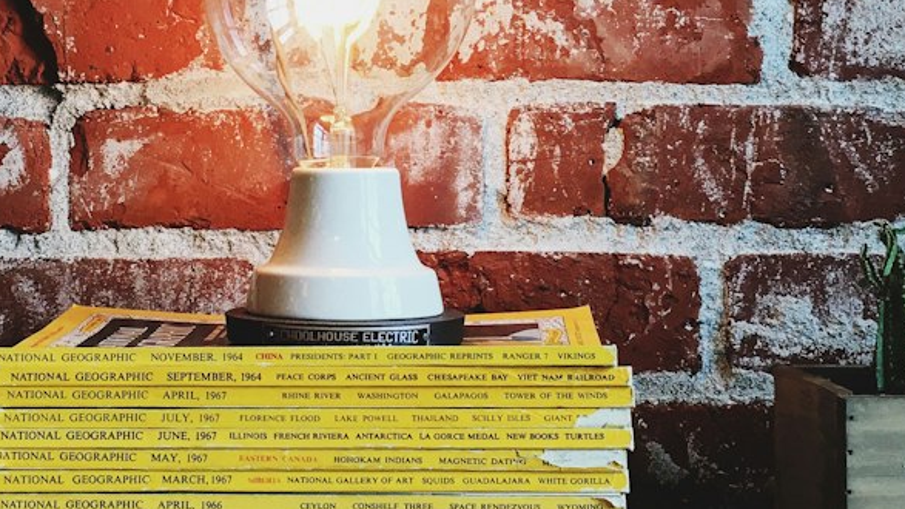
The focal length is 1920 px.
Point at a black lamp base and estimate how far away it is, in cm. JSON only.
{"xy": [344, 330], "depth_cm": 79.4}
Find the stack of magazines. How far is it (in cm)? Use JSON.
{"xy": [302, 498], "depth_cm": 75.9}
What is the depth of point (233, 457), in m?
0.76
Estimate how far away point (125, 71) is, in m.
0.93
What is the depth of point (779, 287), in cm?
93.0
